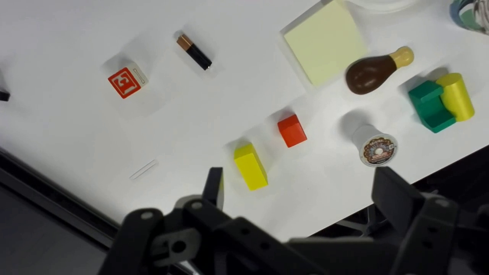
Prompt: If this photo were mirrored left-to-right, would the block at (251, 168) then appear to the right of the drumstick?
Response: yes

Prompt: If x runs from the photo's left edge rightward, is the block at (251, 168)'s x minus the drumstick's x positive?
Response: no

Prompt: If you convert top-origin pixel y to y-up coordinates using y' = height - y, which has the smaller y', the drumstick or the block at (251, 168)?
Response: the block

